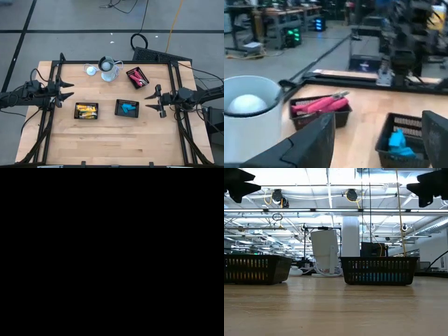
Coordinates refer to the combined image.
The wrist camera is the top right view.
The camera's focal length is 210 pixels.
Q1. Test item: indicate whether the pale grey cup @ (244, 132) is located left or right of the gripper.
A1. Looks like left.

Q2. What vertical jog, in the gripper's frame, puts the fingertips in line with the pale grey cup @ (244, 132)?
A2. It's 120mm down.

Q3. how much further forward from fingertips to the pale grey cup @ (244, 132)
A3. The pale grey cup @ (244, 132) is 167mm ahead.

